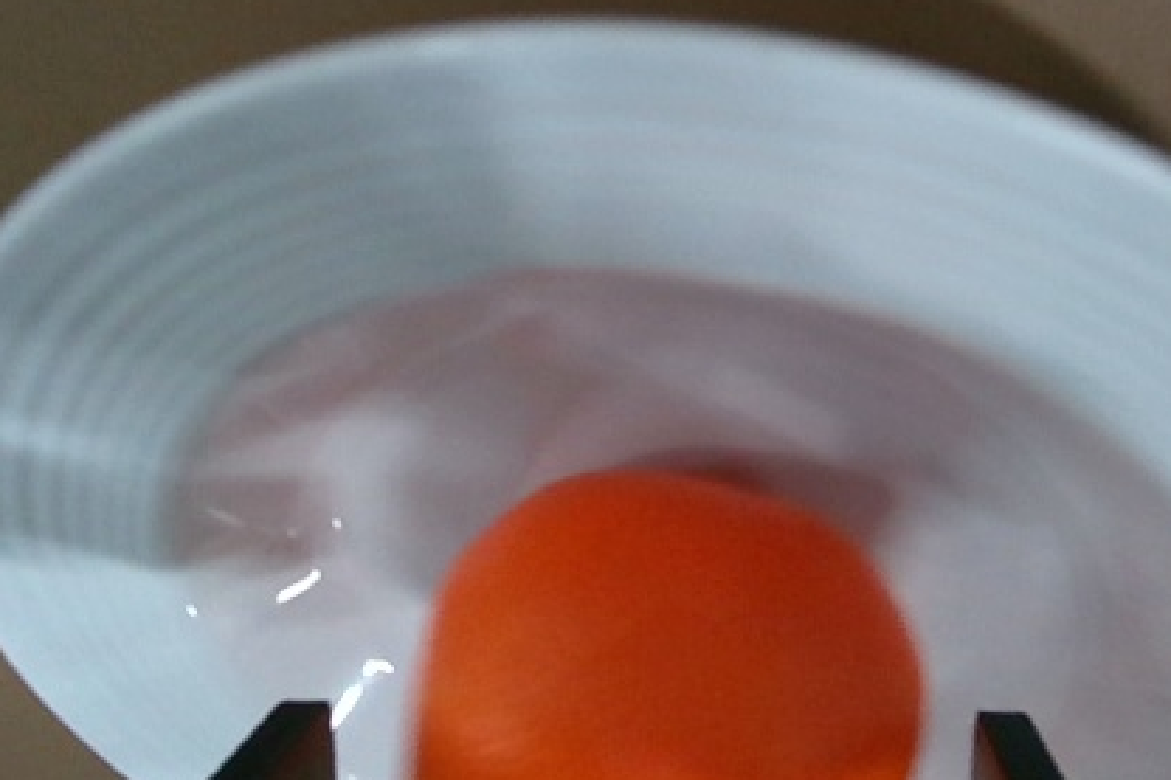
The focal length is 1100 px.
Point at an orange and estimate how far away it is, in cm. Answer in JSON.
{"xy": [668, 719], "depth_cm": 12.7}
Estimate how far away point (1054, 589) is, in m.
0.161
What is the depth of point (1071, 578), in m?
0.158
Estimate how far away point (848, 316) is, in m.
0.134
